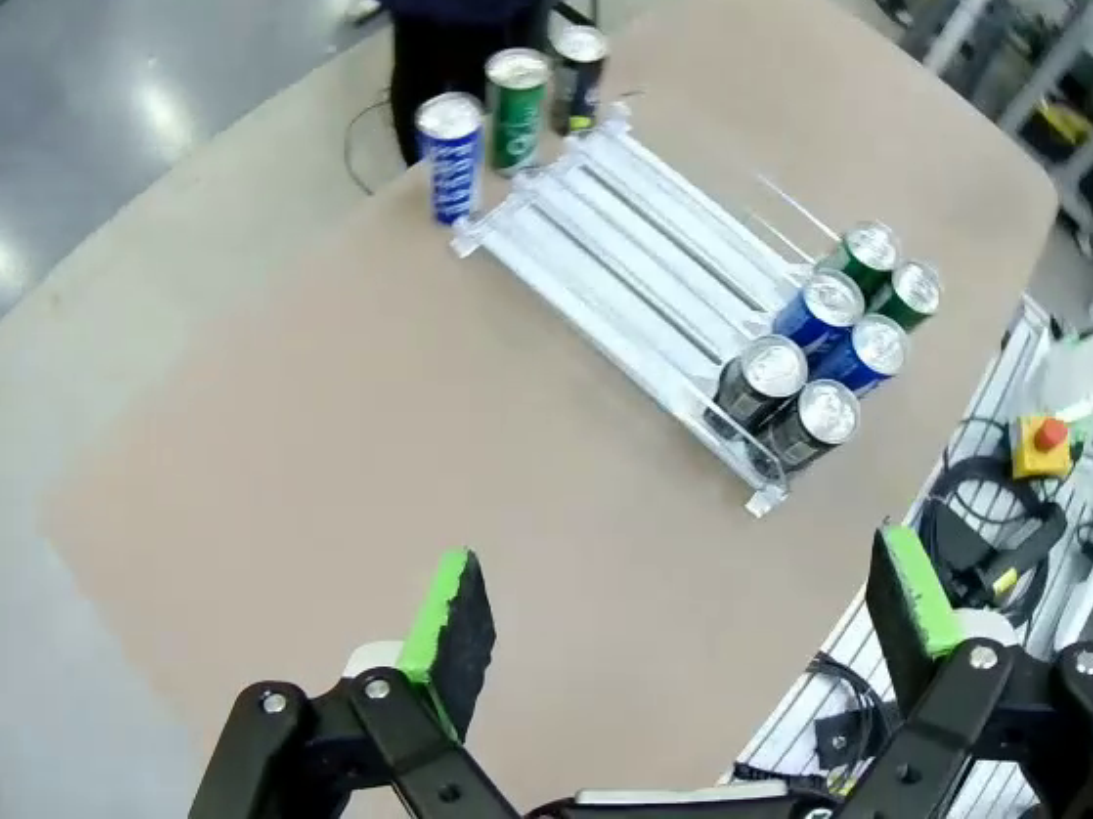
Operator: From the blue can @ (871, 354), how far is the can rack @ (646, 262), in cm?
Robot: 24.6 cm
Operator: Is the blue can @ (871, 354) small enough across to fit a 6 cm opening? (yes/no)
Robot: yes
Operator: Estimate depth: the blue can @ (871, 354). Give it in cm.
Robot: 53.1 cm
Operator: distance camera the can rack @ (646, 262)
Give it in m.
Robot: 0.683 m
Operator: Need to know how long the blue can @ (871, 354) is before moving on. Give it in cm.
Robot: 6.5 cm
